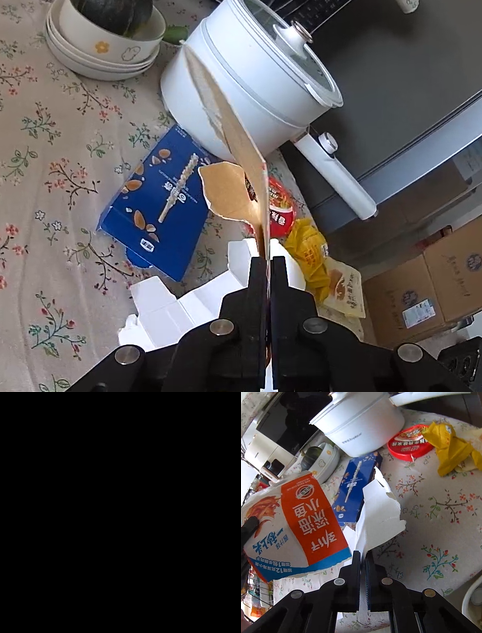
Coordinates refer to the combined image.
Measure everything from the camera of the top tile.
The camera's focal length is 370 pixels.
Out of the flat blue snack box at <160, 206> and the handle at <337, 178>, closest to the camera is the flat blue snack box.
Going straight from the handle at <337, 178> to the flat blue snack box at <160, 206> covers 0.309 meters.
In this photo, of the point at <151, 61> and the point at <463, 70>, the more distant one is the point at <463, 70>.
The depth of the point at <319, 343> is 0.064 meters.
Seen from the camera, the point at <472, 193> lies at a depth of 0.823 meters.
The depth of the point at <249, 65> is 0.331 meters.
